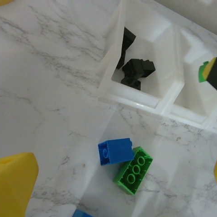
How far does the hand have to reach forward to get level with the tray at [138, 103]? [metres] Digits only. 0.189
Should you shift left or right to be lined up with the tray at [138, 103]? right
